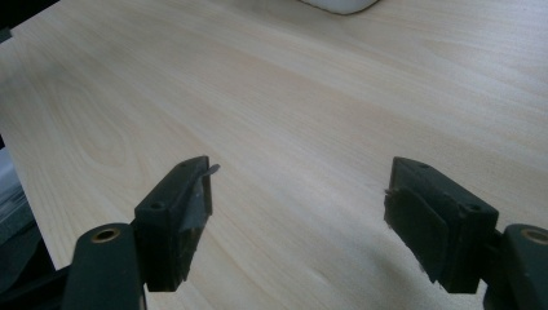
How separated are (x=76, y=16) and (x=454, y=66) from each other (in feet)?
1.468

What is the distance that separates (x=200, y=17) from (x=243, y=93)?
0.137 metres

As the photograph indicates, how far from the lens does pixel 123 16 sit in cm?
33.8

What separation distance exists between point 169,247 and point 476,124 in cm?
15.9

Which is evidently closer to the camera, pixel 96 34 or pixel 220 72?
pixel 220 72

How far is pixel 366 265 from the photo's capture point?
0.123 metres

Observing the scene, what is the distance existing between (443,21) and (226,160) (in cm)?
18.0

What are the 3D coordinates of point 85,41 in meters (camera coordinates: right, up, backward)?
(-0.217, 0.131, -0.323)

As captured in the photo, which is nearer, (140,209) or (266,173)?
(140,209)

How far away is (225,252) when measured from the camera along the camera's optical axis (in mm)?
142

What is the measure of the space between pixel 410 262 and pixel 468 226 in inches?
2.67

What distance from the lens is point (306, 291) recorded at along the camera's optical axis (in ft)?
0.404

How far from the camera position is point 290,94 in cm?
19.3

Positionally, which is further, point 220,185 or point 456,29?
point 456,29

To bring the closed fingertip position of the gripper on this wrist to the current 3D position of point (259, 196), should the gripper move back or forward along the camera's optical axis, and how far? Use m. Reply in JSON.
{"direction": "forward", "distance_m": 0.043}

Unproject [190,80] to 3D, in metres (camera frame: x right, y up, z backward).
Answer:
(-0.068, 0.061, -0.231)

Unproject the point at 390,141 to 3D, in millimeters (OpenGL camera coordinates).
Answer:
(65, 7, -154)

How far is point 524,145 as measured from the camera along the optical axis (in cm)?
13.5

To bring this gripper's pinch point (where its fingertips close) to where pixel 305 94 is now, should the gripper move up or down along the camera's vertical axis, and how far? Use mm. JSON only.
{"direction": "up", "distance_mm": 47}

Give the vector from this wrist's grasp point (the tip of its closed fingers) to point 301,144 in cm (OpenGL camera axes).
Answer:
(0.8, 1.3, -5.6)

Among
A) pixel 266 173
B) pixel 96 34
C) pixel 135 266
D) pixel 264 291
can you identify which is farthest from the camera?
pixel 96 34

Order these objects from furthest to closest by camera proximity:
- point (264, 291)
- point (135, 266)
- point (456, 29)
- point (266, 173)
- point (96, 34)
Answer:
point (96, 34) > point (456, 29) > point (266, 173) > point (264, 291) > point (135, 266)

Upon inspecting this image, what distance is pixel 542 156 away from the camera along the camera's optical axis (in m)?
0.130

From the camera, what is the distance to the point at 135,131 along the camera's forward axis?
0.698 ft

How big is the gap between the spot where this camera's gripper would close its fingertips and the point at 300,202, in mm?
40

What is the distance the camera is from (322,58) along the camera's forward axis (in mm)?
206

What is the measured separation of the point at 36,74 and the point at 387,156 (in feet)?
1.210
